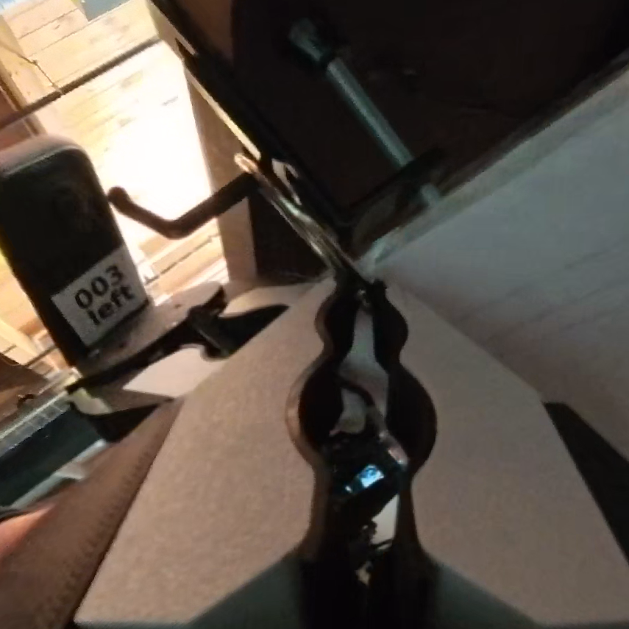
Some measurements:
> Which sits closer to the camera, point (582, 569) or point (377, 196), in this frame?
point (582, 569)
> Which sits closer to the camera, point (160, 63) or point (484, 128), in this frame?
point (484, 128)
> Which sits closer to the camera, point (432, 532) or point (619, 76), in this frame?
point (432, 532)
> What's the distance to point (578, 604) from the camera position?
~0.061 meters
> What distance is there between point (484, 128) and point (619, 76)?
~0.209 meters
> Estimate the real-world distance between point (377, 196) and point (578, 604).
~0.116 meters
> Measure how far point (432, 532) and point (582, 569) are from each other.
~0.018 meters
